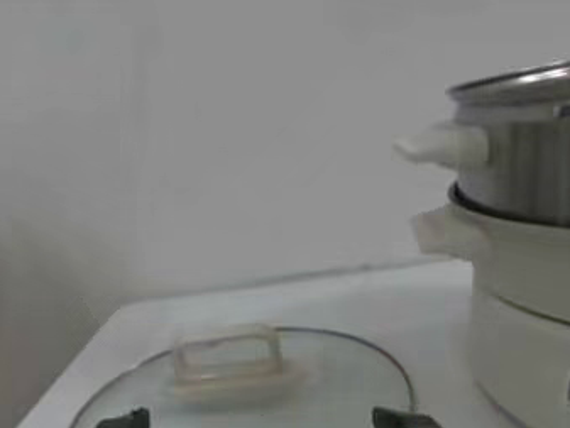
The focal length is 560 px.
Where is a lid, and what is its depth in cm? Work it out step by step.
Location: (259, 396)
Opposite edges: (93, 398), (411, 398)
Span in pixels = 411 - 93 = 318 px
Actual span ≈ 28.4 cm
Distance from the camera = focal length × actual span / span in pixels = 560 × 28.4 / 318 = 50.0 cm
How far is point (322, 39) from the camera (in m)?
0.644
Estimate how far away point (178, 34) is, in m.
0.667
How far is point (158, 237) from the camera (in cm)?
75.2
